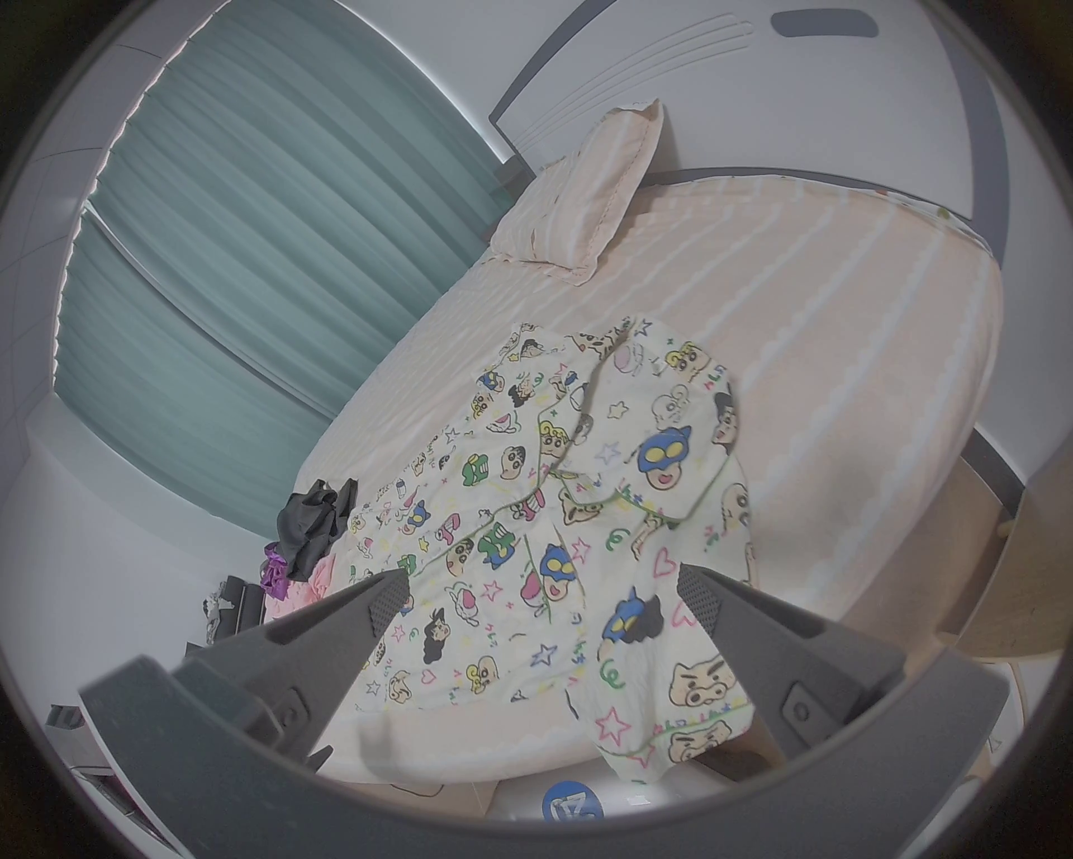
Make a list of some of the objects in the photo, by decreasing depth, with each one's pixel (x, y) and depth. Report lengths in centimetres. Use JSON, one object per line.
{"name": "pink striped pillow", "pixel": [562, 222], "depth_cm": 50.3}
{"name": "pink cloth", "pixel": [299, 595], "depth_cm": 48.6}
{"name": "white cartoon print shirt", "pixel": [541, 537], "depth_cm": 27.1}

